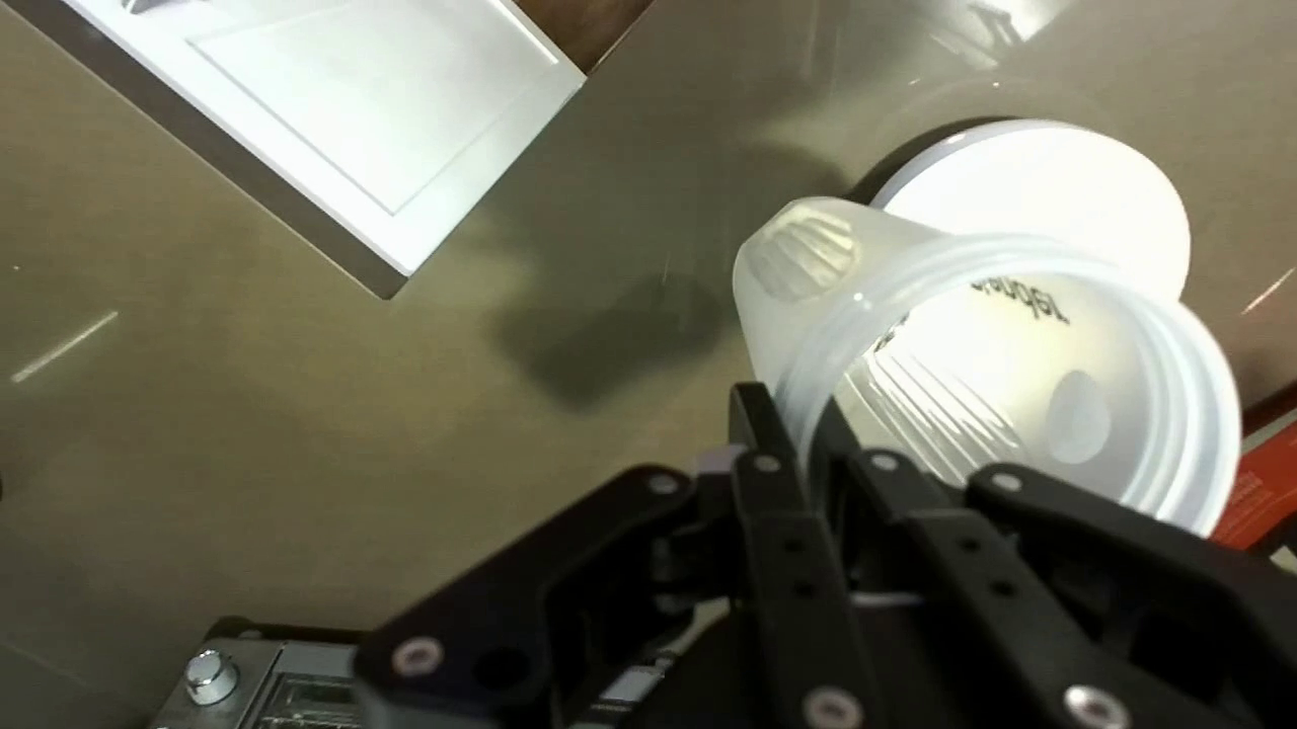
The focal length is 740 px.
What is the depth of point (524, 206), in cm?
44.7
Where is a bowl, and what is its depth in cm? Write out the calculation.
Location: (1055, 181)
Opposite edges: (921, 152), (1190, 231)
Span in the image = sqrt((1190 - 921)^2 + (231 - 152)^2) = 280 px
Physical span: about 13.0 cm
Depth = focal length * physical span / span in the image = 740 * 13.0 / 280 = 34.4 cm
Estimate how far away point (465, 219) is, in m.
0.455
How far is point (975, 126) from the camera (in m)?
0.401
